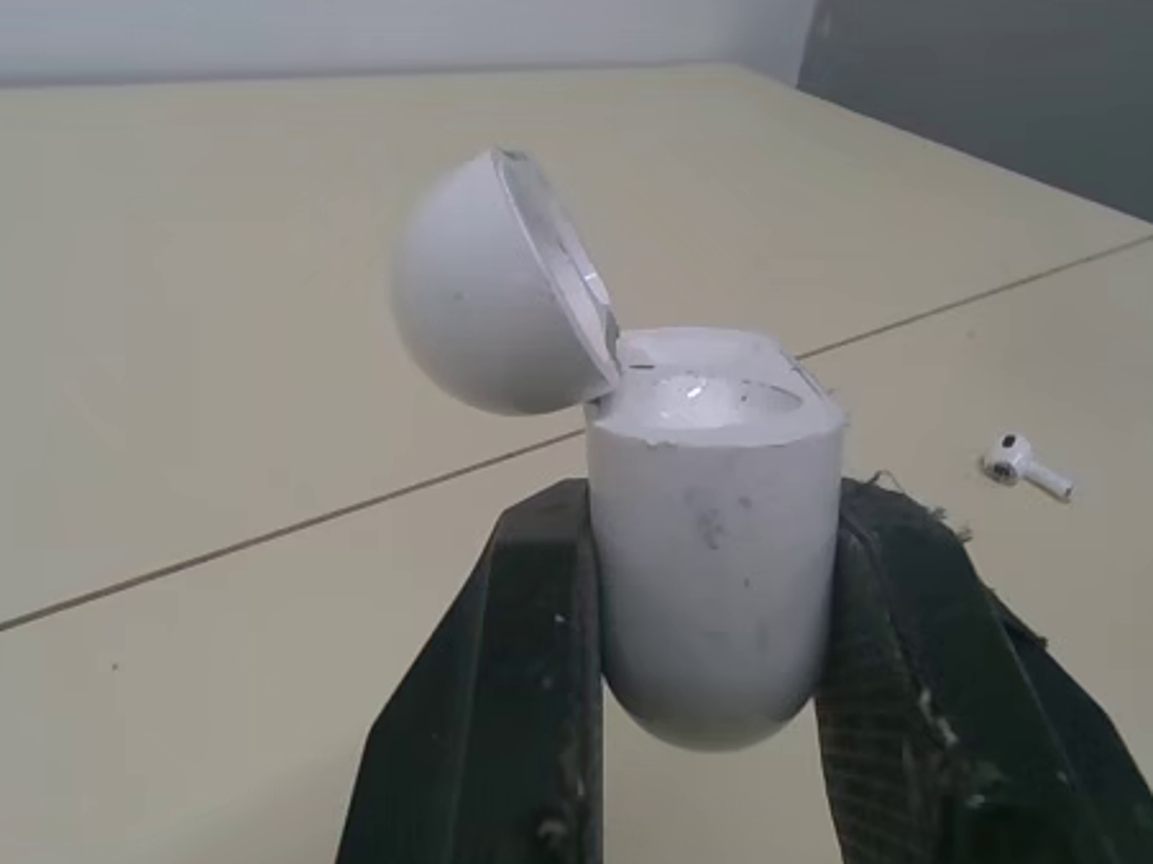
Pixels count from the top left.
### Do you think the lid is too wide for the gripper fingers if they open to 30 millimetres?
no

### For the lid to end up at the earbud, does it shift right or left?
right

### Is the earbud farther from or closer to the camera than the lid? State which.
farther

### Image-space vertical direction needed to move the lid onto the earbud: up or down?
down

